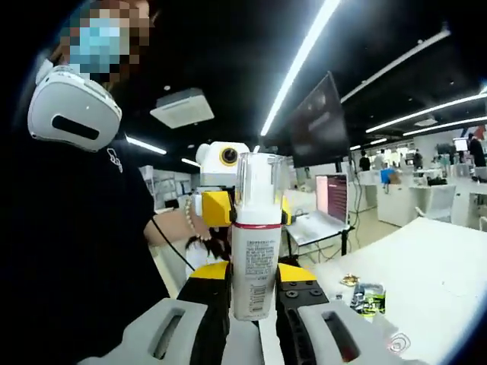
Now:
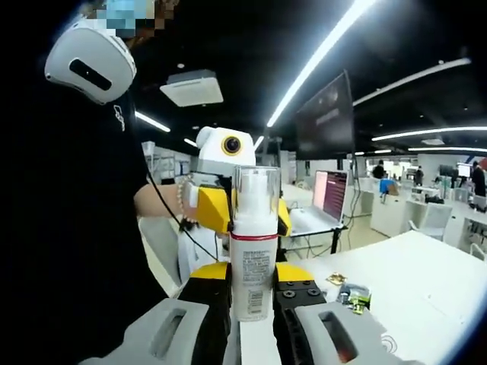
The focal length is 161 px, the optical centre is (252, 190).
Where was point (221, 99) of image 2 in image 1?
[211, 116]
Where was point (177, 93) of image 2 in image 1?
[168, 116]
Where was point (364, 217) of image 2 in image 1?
[371, 210]
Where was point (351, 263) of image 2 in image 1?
[363, 262]
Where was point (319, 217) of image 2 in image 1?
[325, 221]
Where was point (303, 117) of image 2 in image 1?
[295, 123]
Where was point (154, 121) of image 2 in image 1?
[148, 145]
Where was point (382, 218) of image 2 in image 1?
[388, 208]
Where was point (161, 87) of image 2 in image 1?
[151, 111]
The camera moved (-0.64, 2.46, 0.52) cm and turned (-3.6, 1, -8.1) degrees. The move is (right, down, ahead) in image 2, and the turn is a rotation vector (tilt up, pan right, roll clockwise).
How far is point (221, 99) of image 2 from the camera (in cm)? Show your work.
Match in image 1: (211, 116)
Lens distortion: too large to triangulate
Depth by eye ~ 265.3 cm
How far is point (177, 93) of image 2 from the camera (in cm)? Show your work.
Match in image 1: (168, 116)
Lens distortion: too large to triangulate
Depth by eye ~ 217.4 cm
